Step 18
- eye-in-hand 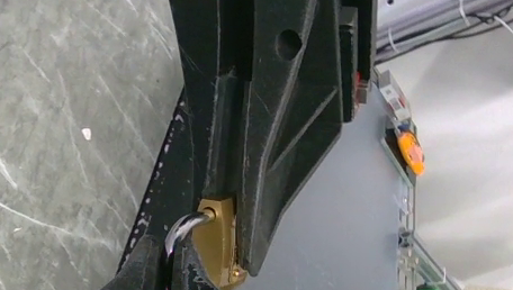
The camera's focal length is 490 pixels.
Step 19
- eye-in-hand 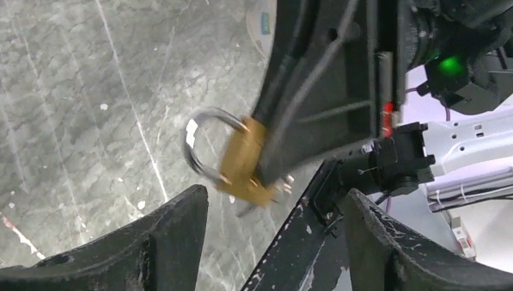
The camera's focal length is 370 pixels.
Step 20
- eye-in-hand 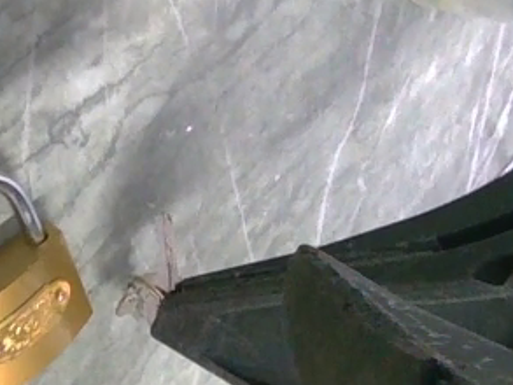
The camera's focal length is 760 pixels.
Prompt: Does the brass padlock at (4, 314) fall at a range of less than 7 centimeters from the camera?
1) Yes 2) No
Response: 2

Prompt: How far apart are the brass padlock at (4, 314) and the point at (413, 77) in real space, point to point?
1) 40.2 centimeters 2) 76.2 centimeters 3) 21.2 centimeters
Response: 3

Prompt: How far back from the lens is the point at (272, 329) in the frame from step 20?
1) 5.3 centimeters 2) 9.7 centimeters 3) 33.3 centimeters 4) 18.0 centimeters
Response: 4

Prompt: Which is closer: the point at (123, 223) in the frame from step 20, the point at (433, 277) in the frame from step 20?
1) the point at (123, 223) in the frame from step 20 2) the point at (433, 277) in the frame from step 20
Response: 2

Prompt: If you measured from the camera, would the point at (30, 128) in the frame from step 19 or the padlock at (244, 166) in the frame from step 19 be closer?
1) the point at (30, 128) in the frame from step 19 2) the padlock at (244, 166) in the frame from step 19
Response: 2

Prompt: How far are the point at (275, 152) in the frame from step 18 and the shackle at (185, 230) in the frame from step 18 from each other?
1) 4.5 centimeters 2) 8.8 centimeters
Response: 1

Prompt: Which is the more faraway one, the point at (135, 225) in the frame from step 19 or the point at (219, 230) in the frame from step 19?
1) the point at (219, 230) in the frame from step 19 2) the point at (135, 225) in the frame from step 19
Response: 1

